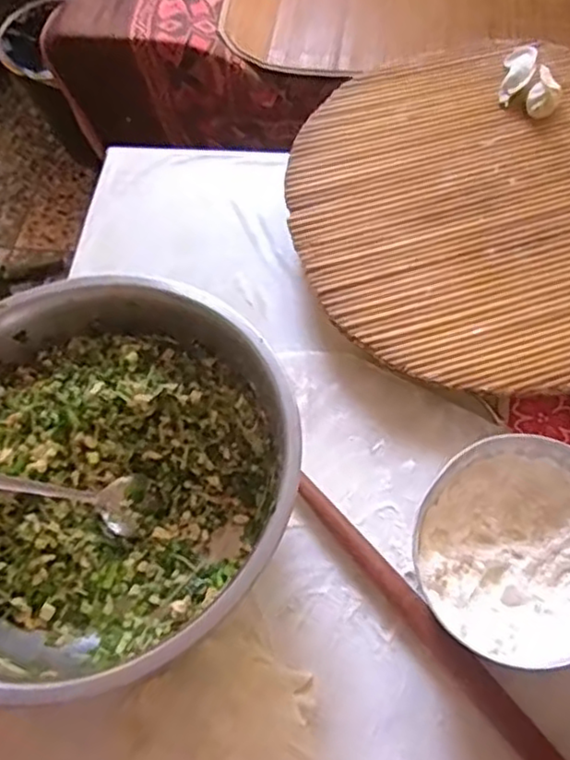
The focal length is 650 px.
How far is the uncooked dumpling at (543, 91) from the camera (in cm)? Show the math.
Endpoints: (551, 72), (531, 117)
Actual size ≈ 4.9 cm
Size in the image = √((551 − 531)² + (117 − 72)²) = 49 px
Depth = focal length × actual size ÷ size in the image = 650 × 4.9 ÷ 49 = 65.0 cm
